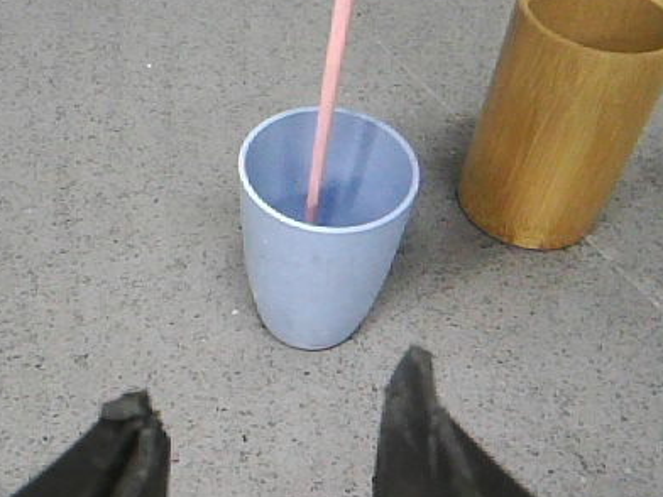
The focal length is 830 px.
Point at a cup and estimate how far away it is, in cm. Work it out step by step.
Location: (317, 273)
Edge pixels: (242, 228), (403, 228)
Size in pixels = 403 - 242 = 161 px
Physical size ≈ 6.9 cm
Distance from the camera = focal length · physical size / size in pixels = 830 · 6.9 / 161 = 35.6 cm
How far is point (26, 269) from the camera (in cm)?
44.7
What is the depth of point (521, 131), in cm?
42.4
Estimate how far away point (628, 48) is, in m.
0.434
